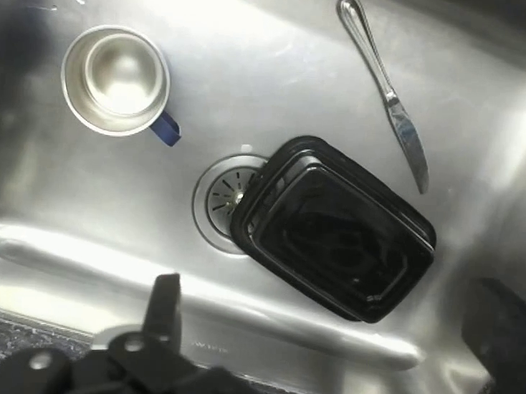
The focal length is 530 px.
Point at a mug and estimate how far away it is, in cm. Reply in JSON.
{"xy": [113, 67], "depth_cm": 50.3}
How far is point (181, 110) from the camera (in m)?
0.538
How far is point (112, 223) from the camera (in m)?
0.573
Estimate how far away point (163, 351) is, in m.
0.113
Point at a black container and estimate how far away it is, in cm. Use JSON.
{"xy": [324, 225], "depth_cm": 55.1}
